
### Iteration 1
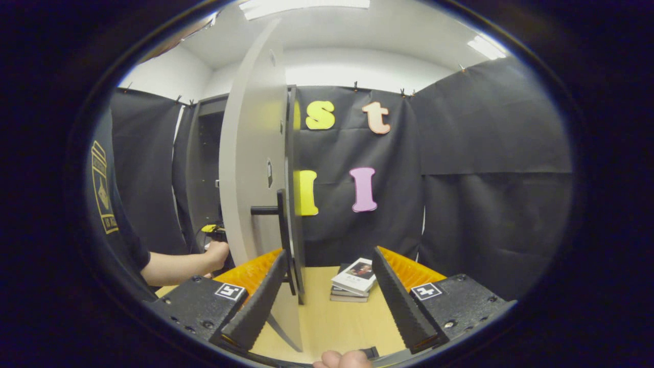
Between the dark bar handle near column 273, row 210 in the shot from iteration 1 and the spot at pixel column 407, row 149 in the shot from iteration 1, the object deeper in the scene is the spot at pixel column 407, row 149 in the shot from iteration 1.
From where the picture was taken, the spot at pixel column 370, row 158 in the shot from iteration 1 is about 85.1 cm away.

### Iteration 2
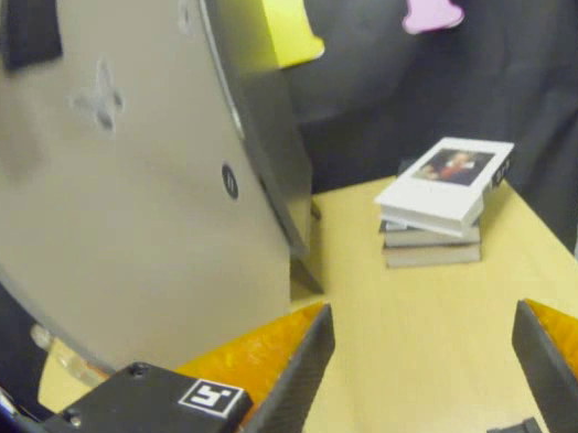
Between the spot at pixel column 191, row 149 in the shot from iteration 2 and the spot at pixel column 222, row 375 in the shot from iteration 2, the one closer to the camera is the spot at pixel column 222, row 375 in the shot from iteration 2.
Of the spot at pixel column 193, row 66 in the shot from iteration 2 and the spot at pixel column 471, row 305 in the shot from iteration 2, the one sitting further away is the spot at pixel column 471, row 305 in the shot from iteration 2.
